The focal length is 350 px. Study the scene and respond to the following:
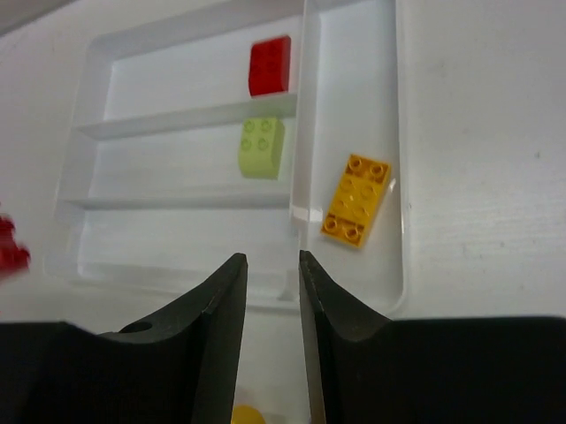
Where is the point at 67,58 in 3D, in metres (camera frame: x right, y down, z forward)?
(-0.285, -0.205, 0.454)

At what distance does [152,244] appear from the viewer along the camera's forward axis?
0.34 metres

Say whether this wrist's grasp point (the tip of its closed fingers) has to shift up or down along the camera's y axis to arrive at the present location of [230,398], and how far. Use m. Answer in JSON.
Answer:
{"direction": "down", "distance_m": 0.038}

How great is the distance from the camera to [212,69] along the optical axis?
350 millimetres

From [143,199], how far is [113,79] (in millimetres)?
167

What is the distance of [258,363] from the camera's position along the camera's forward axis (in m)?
0.28

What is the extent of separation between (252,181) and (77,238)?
0.701ft

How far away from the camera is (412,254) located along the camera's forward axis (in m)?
0.25

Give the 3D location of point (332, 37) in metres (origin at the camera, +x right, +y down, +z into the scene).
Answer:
(0.042, -0.155, 0.304)

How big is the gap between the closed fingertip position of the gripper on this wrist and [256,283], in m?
0.14

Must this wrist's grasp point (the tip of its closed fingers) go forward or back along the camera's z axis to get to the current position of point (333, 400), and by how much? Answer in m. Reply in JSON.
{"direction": "back", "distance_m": 0.086}

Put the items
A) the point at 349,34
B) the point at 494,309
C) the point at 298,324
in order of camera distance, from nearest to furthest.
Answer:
the point at 494,309
the point at 298,324
the point at 349,34

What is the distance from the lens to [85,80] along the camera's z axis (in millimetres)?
384

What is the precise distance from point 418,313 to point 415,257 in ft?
0.13

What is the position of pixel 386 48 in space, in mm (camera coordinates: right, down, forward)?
(83, -136, 284)

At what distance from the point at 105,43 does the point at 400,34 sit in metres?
0.32

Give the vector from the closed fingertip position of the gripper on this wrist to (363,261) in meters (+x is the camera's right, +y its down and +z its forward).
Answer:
(0.063, 0.016, 0.109)

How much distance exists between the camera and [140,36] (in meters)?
0.37

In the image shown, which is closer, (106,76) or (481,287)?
(481,287)

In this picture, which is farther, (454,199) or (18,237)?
(18,237)

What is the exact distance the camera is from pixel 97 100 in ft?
1.30

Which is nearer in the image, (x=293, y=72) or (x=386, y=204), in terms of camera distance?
(x=386, y=204)

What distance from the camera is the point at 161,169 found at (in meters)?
0.35

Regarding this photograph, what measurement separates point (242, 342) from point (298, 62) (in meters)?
0.24

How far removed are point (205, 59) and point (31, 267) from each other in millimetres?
310

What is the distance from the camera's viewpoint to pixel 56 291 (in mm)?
378

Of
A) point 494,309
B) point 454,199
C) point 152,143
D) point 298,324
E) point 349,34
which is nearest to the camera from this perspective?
point 494,309
